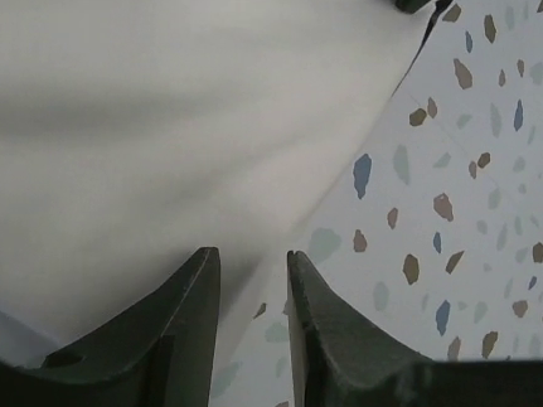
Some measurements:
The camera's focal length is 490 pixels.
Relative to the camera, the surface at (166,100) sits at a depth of 0.152 meters.
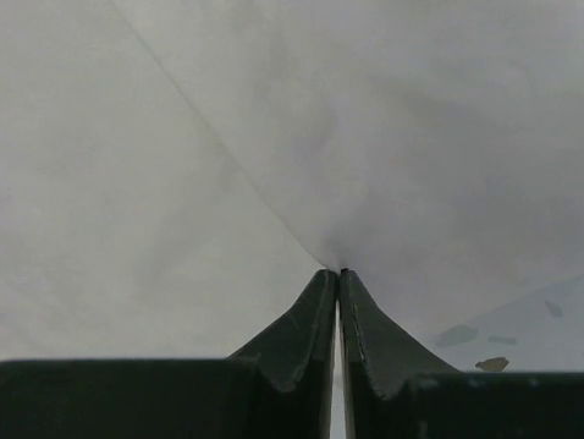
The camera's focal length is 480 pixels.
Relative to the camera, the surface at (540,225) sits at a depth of 0.149 meters.
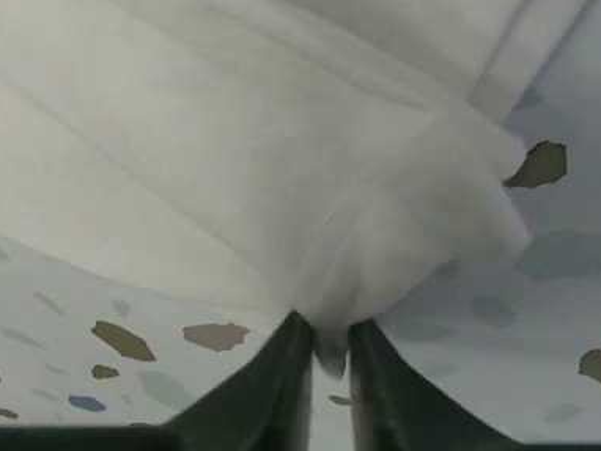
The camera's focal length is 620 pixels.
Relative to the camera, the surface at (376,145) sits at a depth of 0.108 meters.
